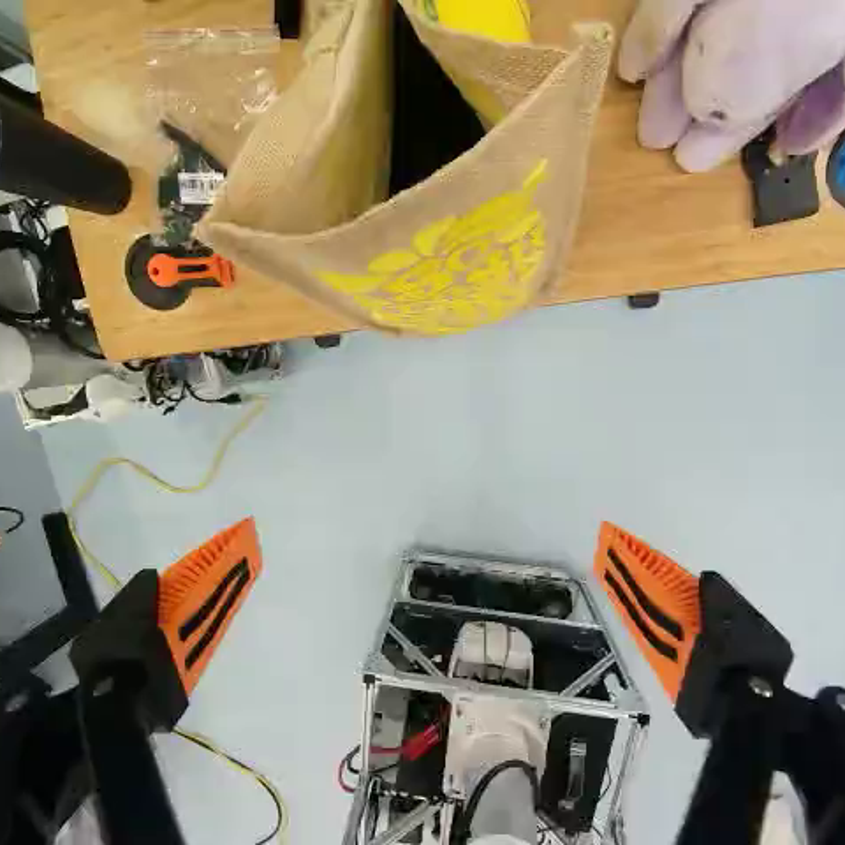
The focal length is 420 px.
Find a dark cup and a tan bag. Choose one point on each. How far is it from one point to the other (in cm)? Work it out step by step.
Dark cup: pixel (90, 176), depth ~ 46.2 cm
Tan bag: pixel (439, 259), depth ~ 26.5 cm
Difference across the image ~ 42.8 cm
Depth difference = 46.2 - 26.5 = 19.7 cm
Distance = sqrt(difference across the image**2 + depth difference**2) = sqrt(42.8**2 + 19.7**2) = 47.1 cm
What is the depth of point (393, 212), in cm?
19.5
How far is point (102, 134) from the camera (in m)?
0.51
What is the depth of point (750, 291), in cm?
109.8
